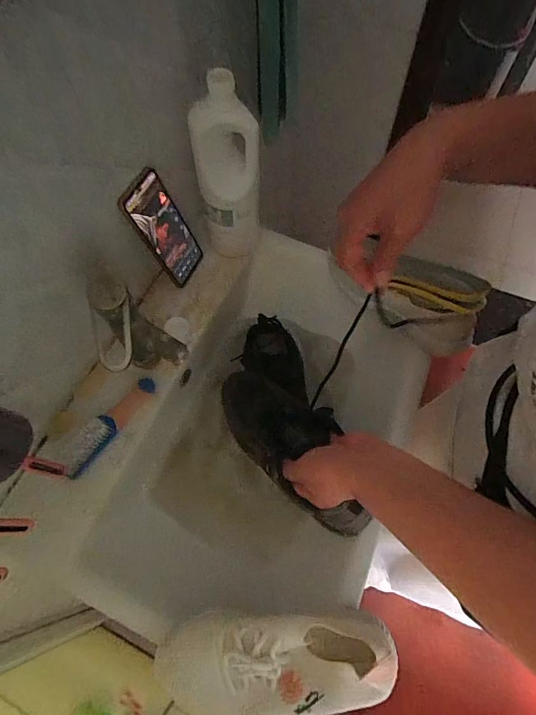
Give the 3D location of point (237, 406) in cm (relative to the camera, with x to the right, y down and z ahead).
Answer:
(-4.3, 6.9, 51.8)

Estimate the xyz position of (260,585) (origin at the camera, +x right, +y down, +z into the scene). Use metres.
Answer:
(-0.010, 0.306, 0.494)

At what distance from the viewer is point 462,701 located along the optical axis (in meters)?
1.136

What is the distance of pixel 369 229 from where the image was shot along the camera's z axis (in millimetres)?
318

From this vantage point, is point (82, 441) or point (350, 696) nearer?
point (350, 696)

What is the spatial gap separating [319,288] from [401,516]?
0.457 meters

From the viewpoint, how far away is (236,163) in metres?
0.496

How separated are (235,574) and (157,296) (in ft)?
1.423

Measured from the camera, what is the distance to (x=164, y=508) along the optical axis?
22.30 inches

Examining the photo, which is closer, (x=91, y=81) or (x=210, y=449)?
(x=91, y=81)

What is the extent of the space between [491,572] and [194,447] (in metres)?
0.460

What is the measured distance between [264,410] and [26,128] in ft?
1.279

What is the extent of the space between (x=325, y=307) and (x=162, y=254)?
0.302 m

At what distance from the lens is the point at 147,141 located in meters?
0.498

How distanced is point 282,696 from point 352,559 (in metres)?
0.157

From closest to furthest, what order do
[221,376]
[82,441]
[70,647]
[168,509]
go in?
[82,441] < [168,509] < [221,376] < [70,647]

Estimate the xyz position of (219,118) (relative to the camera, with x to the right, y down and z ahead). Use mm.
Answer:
(-58, -287, 443)

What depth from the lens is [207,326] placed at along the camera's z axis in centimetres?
60.8

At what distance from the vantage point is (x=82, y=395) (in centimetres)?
54.4

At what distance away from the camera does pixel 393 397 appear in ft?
1.848

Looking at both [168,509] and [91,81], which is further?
[168,509]

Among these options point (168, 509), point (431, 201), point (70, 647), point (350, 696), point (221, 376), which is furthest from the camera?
point (70, 647)

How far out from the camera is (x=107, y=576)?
48.5cm
